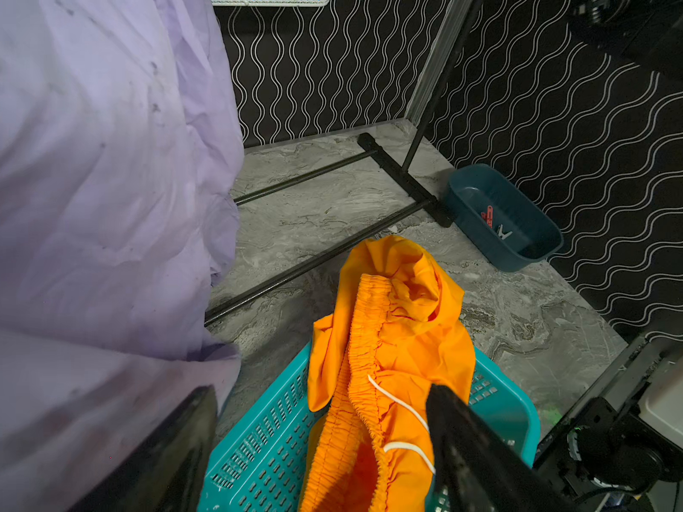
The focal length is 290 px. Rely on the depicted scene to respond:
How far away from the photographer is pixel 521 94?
65.6 centimetres

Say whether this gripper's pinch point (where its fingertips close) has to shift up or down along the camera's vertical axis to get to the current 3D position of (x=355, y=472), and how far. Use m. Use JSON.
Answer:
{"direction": "down", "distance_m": 0.184}

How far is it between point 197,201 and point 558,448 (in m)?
0.583

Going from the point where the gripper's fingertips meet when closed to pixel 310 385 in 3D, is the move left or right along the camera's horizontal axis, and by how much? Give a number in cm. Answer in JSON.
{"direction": "left", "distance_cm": 3.2}

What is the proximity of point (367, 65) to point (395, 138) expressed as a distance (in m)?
0.198

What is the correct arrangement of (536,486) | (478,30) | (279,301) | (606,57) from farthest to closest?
(478,30)
(606,57)
(279,301)
(536,486)

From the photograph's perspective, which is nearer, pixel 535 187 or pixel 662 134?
pixel 662 134

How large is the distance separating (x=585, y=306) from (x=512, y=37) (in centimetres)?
56.0

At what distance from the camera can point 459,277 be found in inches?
23.30

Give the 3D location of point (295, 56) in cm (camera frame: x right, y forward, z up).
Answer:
(-10.0, 58.7, 39.8)

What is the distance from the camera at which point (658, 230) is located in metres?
0.542

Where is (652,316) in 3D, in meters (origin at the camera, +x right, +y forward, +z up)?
(0.597, 0.596, -0.109)

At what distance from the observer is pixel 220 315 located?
1.399 feet

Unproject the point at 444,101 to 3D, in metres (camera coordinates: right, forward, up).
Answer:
(0.294, 0.826, 0.418)

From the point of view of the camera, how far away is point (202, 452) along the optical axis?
0.276ft

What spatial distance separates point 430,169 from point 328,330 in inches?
22.67

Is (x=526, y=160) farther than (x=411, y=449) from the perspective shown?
Yes

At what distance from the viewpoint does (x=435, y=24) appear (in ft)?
2.347

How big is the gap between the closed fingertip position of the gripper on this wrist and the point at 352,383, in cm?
27.4

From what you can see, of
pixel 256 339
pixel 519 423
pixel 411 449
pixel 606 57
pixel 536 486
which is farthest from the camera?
pixel 606 57

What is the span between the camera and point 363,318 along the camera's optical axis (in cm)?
35.5

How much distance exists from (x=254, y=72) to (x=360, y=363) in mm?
558

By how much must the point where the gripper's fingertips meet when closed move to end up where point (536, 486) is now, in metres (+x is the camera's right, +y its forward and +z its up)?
(0.045, -0.035, 0.003)

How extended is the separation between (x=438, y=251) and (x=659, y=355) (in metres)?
0.456

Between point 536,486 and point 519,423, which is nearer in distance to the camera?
point 536,486

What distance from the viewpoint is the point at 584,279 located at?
0.672 m

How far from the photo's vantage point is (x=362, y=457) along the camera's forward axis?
339 mm
